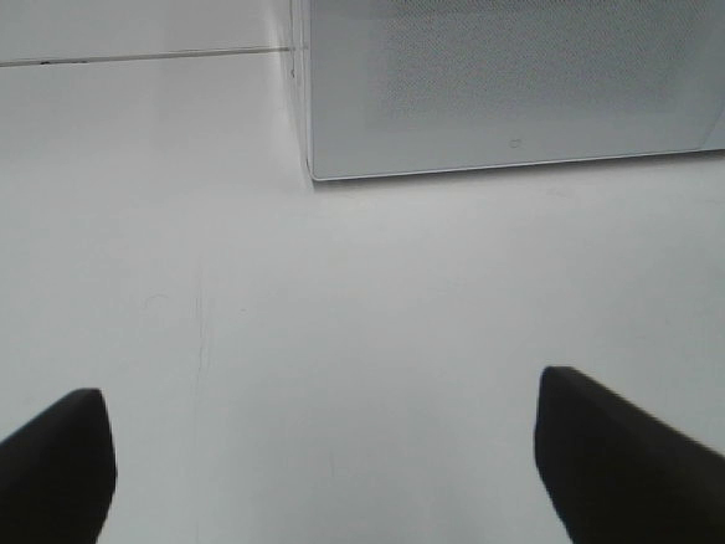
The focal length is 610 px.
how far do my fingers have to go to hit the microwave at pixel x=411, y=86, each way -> 7.2cm to the right / 3.8cm up / 38.8cm forward.
